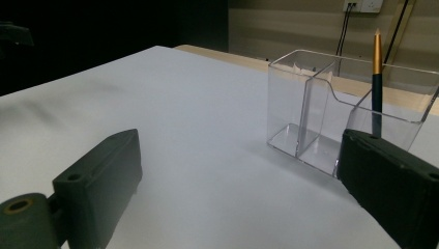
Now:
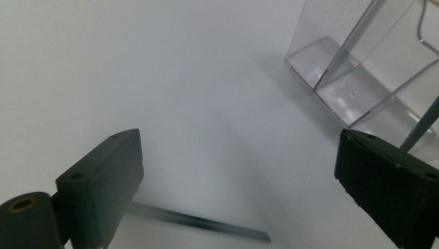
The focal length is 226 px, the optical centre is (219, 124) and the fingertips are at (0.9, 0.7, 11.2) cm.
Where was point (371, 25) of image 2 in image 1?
[312, 109]
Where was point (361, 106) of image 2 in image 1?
[334, 159]
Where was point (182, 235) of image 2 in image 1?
out of view
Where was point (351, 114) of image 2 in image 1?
[329, 166]
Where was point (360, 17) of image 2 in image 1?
[304, 104]
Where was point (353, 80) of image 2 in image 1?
[320, 145]
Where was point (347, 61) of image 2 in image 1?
[309, 133]
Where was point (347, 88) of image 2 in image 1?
[319, 151]
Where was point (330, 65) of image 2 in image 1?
[299, 138]
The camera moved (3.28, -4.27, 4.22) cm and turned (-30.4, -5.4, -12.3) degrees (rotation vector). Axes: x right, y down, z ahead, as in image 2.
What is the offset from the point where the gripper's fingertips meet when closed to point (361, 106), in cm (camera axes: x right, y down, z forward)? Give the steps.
Same point in image 1: (334, 159)
Lens distortion: small
Corrected for the turn = (334, 159) rotated by (30.4, 5.4, 12.3) degrees = (369, 64)
Parallax in y = 64 − 106 = -42 px
Pixels from centre = 64 − 124 = -60 px
Depth = (focal length × move down − pixels from centre × move ahead) / parallax = (226 × (-4.27) − (-60) × 4.22) / (-42) = (-965.02 − (-253.2)) / (-42) = -711.82 / (-42) = 16.9 cm
Right of the camera ≈ 10.8 cm
Down from the camera ≈ -1.3 cm
From the fingertips = (right, down, depth) − fingertips = (10.8, -1.3, 16.9) − (0.9, 0.7, 11.2) = (9.9, -2.0, 5.7) cm
Would closing now pinch that exact spot? no
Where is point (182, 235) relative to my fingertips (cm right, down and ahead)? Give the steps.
Same point in image 1: out of view, so can't triangulate
Depth ≈ 14.8 cm
Right of the camera = (x − centre x) × depth / focal length = (182 − 219) × 14.8 / 226 = -2.4 cm
Down from the camera = (y − centre y) × depth / focal length = (235 − 124) × 14.8 / 226 = 7.3 cm
From the fingertips = (right, down, depth) − fingertips = (-2.4, 7.3, 14.8) − (0.9, 0.7, 11.2) = (-3.3, 6.6, 3.6) cm
Would closing now pinch that exact spot? no
